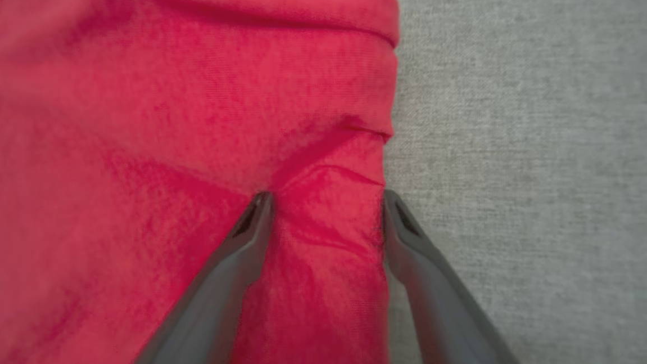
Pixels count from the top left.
In this picture, how far from the camera is the point at column 420, row 10? -> 11cm
Please tell me the depth of the point at column 612, row 53 as seen from the camera. -> 10cm
What distance is the point at column 417, row 139 from the camera at? -> 10cm
